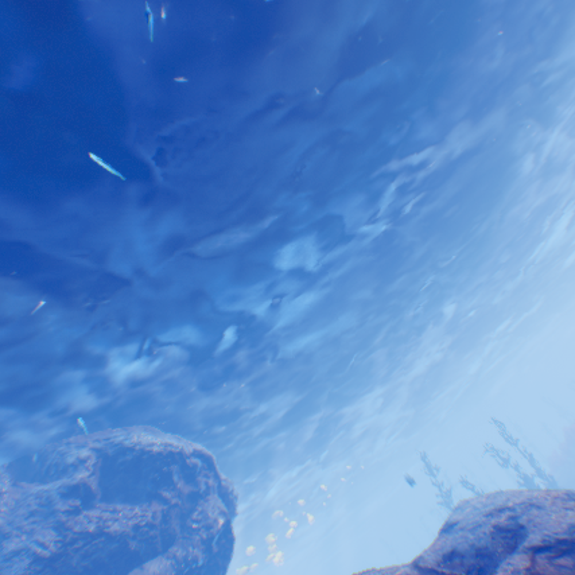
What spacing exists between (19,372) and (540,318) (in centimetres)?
4594

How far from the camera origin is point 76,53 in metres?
6.45

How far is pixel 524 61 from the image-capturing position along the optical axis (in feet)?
39.9

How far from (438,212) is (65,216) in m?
12.3

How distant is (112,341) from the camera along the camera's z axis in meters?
11.1

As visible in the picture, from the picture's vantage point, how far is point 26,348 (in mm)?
9841

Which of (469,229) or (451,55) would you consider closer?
(451,55)

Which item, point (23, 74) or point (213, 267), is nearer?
point (23, 74)

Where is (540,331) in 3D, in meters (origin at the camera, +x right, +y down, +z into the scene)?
(30.06, 5.21, 48.75)

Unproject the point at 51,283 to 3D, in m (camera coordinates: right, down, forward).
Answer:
(-4.60, -0.12, 9.03)

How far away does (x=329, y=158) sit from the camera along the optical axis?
10.7m

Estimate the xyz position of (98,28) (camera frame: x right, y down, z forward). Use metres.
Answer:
(-2.73, -3.80, 6.37)

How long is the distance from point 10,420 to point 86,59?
8.70 meters

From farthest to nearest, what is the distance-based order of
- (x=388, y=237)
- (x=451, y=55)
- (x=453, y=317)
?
1. (x=453, y=317)
2. (x=388, y=237)
3. (x=451, y=55)

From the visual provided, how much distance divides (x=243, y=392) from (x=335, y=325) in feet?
14.4

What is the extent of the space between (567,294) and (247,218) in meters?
44.2

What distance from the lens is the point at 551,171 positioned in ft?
62.2

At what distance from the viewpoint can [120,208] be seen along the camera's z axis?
340 inches

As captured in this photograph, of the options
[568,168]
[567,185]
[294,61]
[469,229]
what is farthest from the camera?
[567,185]

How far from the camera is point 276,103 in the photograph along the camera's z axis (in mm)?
8757

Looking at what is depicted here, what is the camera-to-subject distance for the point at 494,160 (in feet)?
50.3

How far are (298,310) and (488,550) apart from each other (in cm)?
927
